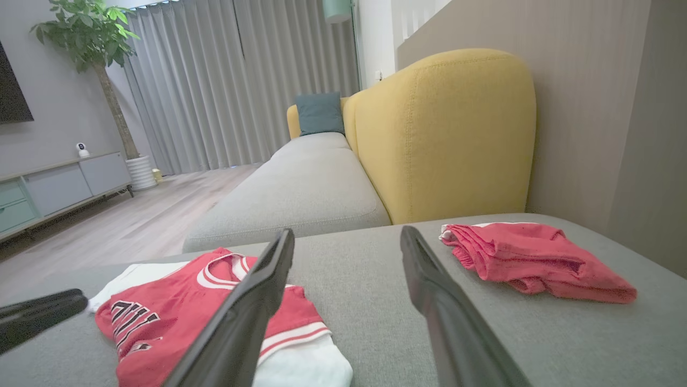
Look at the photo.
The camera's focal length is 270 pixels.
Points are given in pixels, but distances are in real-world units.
How much is the distance from pixel (93, 206) to pixel (372, 175)? A rough figure will do. Spell it out. Three hundred nineteen centimetres
How much is the distance from pixel (582, 131) to pixel (203, 83)? A rough figure will do. Spell it out. Three hundred ninety-nine centimetres
How much is the distance from pixel (176, 170) to pixel (547, 122)? A rough figure will do. Spell it out. Four hundred thirty-two centimetres
Could you figure out which of pixel (372, 175) and pixel (203, 83) is farther away? Pixel (203, 83)
Next: depth of pixel (547, 122) minus depth of pixel (582, 131). A rough figure will do. Spell it out. Seven centimetres
